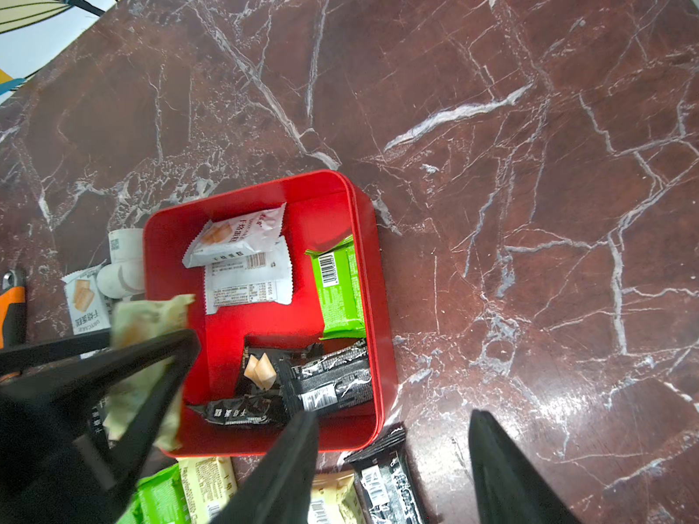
farther from the fingertips — the red box at (330,210) or the green packet at (333,264)? Format: JSON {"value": "red box"}
Would the white packet at (243,235) need to be nudged right or left to be horizontally centred in the image? Format: JSON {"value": "right"}
